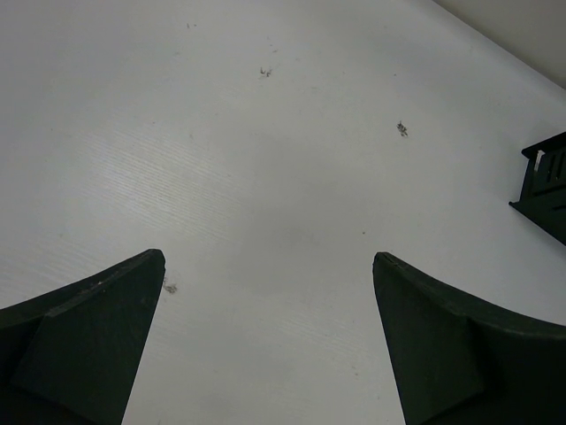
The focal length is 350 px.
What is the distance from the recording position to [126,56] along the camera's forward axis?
36.6cm

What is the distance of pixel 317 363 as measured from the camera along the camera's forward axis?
354mm

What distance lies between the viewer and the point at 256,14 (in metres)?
0.433

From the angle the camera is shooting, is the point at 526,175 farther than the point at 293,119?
Yes

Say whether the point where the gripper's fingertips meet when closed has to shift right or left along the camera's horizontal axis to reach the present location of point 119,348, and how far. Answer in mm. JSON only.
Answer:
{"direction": "left", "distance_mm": 46}

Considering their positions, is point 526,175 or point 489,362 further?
point 526,175

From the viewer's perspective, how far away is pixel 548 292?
1.588 feet

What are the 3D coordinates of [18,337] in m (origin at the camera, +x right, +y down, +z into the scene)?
(-0.052, 0.024, 0.068)

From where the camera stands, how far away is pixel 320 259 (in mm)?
382

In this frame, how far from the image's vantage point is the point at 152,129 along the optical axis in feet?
1.166

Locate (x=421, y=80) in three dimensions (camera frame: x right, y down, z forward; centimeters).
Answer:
(20.8, -20.2, 50.2)

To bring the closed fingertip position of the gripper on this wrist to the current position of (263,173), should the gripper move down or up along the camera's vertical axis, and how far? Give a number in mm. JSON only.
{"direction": "up", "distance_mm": 66}

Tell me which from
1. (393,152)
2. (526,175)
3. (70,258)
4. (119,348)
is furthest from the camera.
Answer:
(526,175)

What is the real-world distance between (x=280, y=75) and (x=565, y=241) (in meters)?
0.481

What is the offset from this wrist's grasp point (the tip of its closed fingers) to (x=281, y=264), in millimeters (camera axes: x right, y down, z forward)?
(8, 32, 217)

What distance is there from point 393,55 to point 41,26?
435 millimetres

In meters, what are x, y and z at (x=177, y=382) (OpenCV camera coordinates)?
(-0.092, 0.148, 0.308)

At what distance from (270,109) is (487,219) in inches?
13.23

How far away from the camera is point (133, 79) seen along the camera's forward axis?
0.362 meters

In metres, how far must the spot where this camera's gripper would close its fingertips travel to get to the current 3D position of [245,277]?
0.208

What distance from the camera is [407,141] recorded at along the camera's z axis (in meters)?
0.464

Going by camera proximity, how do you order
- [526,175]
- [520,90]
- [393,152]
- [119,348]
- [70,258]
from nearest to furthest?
[119,348] → [70,258] → [393,152] → [526,175] → [520,90]

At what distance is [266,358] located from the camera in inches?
13.33

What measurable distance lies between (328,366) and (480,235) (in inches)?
11.04

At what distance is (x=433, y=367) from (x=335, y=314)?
0.952 feet

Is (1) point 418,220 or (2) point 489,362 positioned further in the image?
(1) point 418,220

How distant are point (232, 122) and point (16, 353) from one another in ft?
1.136
